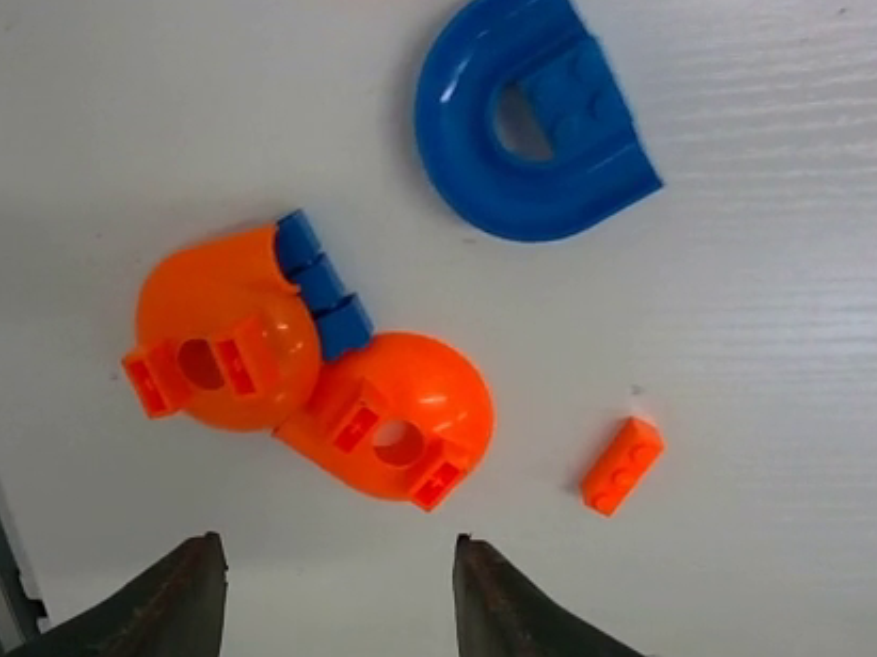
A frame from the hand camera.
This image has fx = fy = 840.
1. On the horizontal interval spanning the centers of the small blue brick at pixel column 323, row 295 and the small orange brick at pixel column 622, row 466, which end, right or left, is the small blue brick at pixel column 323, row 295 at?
left
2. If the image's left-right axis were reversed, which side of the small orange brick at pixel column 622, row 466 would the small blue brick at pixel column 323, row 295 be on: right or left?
right
